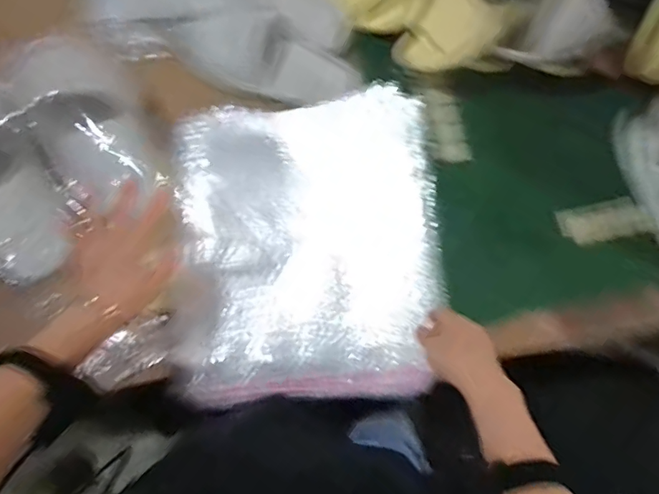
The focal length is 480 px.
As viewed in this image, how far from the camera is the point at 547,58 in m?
0.665

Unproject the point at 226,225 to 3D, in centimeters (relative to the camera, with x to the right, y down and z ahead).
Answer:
(-13.9, -2.9, 65.0)

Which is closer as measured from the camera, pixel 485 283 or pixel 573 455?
pixel 485 283

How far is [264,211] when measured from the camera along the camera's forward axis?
0.667 metres

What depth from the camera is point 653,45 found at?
1.904ft

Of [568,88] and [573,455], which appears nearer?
[568,88]

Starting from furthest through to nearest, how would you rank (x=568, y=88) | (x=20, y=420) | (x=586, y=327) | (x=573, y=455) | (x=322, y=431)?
(x=573, y=455) → (x=568, y=88) → (x=586, y=327) → (x=322, y=431) → (x=20, y=420)

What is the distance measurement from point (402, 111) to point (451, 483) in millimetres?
459

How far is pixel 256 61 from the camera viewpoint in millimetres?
710

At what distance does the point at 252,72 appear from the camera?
0.711 metres

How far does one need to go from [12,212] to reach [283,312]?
0.363 meters

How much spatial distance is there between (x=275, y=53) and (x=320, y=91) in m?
0.103

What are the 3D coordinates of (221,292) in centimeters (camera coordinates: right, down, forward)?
(-14.2, 6.0, 63.3)

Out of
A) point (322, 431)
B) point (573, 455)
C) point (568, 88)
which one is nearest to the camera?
point (322, 431)

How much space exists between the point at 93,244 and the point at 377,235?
1.151ft

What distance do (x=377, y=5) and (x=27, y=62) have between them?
1.586 ft

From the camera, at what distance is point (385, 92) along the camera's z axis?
0.664 m

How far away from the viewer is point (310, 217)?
0.665 metres

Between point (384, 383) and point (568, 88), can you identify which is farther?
point (568, 88)

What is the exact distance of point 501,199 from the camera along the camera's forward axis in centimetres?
69.2

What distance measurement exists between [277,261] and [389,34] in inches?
15.02

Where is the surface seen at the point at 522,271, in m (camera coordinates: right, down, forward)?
(0.257, 0.033, 0.644)

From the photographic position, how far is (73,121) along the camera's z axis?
58.1 cm
